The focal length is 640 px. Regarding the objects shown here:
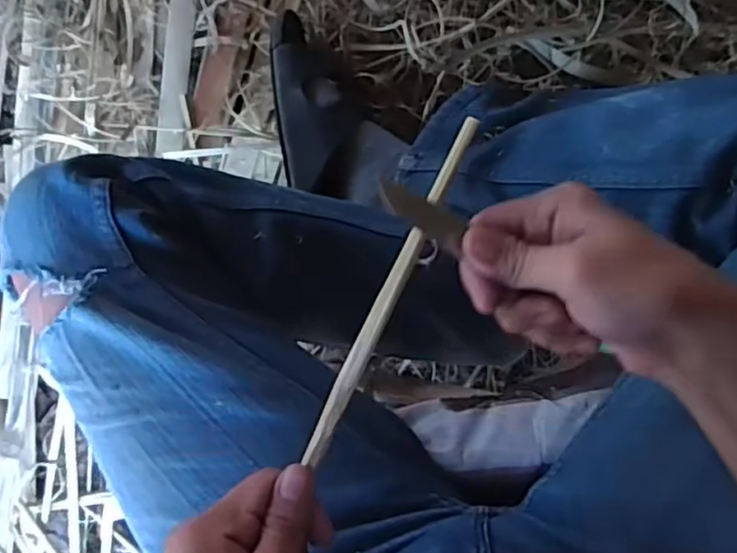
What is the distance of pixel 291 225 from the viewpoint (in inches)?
20.00

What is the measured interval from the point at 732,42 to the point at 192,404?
53.5 centimetres

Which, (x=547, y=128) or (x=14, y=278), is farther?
(x=547, y=128)

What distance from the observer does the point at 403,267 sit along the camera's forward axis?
299 millimetres

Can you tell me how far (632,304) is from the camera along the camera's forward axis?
26.2 centimetres

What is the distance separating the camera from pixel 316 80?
0.604 metres

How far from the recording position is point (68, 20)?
69.7 cm

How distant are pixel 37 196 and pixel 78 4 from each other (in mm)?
351

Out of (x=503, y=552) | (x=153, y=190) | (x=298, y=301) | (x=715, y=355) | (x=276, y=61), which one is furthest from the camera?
(x=276, y=61)

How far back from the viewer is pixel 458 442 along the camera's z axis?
1.557 feet

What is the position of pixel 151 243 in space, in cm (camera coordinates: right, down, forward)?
(-15.3, -2.3, 44.9)

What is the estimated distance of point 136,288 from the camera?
0.438 m

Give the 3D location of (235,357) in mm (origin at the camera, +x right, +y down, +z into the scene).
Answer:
(-90, 55, 431)

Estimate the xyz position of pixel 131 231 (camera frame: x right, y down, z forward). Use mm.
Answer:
(-165, -31, 443)

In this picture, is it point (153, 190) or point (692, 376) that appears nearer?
point (692, 376)

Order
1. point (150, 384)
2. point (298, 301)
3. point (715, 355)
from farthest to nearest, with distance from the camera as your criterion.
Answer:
point (298, 301)
point (150, 384)
point (715, 355)

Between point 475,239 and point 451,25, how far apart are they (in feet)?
1.219

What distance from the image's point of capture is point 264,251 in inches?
19.72

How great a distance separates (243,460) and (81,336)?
0.141 m

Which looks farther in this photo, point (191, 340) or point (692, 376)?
point (191, 340)

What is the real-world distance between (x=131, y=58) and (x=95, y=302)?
0.384m

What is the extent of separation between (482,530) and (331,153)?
356 millimetres

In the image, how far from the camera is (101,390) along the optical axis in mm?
424
